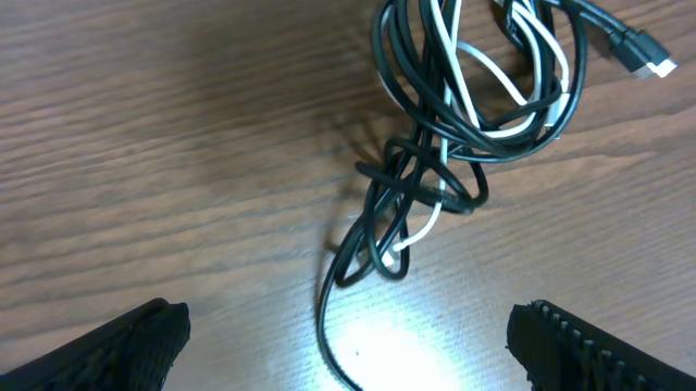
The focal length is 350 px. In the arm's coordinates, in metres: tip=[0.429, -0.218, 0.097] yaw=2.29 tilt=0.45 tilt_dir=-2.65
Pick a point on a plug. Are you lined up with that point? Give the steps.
Plug: at (638, 50)
Spot straight below the gripper: (328, 251)
Gap right in the image ≈ 0.168 m
Gap up in the image ≈ 0.115 m
Image right, in the arm's axes = (cos(yaw), sin(yaw)) = (cos(2.29), sin(2.29)) = (-0.659, 0.752)
Image up, in the arm's axes = (-sin(yaw), cos(yaw)) = (-0.752, -0.659)
Move = gap right × image right + gap up × image up = 0.168 × (-0.659, 0.752) + 0.115 × (-0.752, -0.659) = (-0.197, 0.051) m
Goal = tip + move = (0.429, -0.218) + (-0.197, 0.051) = (0.232, -0.167) m
Length of the move = √((-0.197)² + 0.051²) = 0.203 m
Lined up (within 0.02 m)? 0.203 ≥ 0.02, so no
